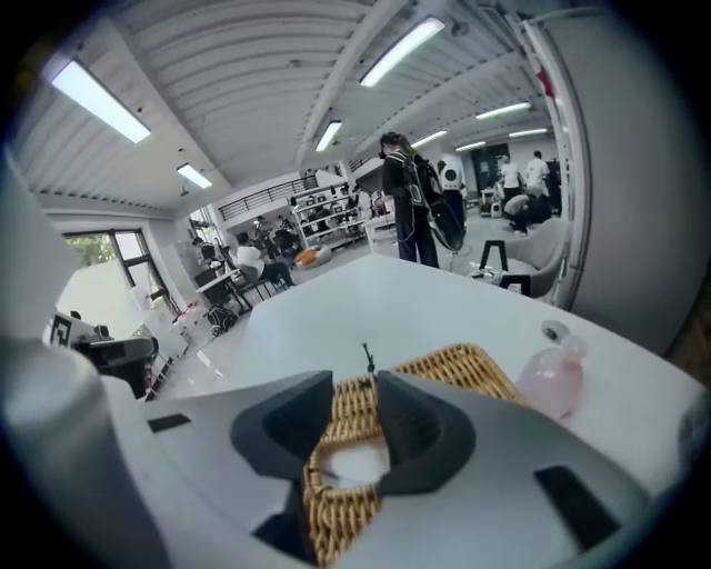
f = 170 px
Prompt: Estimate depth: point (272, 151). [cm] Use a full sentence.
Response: Point (272, 151) sits 285.7 centimeters from the camera.

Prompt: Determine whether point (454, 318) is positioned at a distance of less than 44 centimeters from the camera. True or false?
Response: true

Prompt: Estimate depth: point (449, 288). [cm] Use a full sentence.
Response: The distance between the lens and point (449, 288) is 38.4 centimeters.

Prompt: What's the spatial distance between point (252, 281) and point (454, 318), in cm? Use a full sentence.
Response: The distance separating point (252, 281) and point (454, 318) is roughly 293.7 centimeters.

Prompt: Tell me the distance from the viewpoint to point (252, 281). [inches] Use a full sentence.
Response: The distance from the camera to point (252, 281) is 99.4 inches.

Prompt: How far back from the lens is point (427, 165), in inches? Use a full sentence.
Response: Point (427, 165) sits 47.1 inches from the camera.

